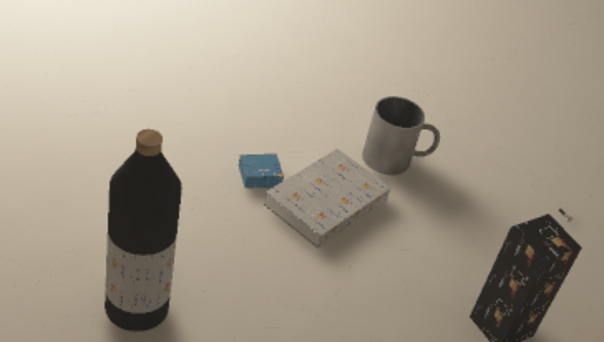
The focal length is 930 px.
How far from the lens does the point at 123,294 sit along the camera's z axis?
3.980 ft

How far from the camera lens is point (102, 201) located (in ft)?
4.686

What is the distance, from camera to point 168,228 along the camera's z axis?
114.7 cm

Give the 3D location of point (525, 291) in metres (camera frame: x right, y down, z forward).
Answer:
(0.300, 0.162, 1.258)

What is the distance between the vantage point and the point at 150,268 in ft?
3.865

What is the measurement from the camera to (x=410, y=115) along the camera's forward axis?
5.218 feet

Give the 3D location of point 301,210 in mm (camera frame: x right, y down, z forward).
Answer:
(-2, 61, 1447)

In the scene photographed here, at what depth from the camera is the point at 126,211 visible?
3.647 ft

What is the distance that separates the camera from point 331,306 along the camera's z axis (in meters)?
1.352

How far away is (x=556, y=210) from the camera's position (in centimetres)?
159.3

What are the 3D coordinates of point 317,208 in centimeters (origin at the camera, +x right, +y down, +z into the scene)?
(2.4, 5.8, 145.6)

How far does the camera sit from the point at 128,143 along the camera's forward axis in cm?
153.5
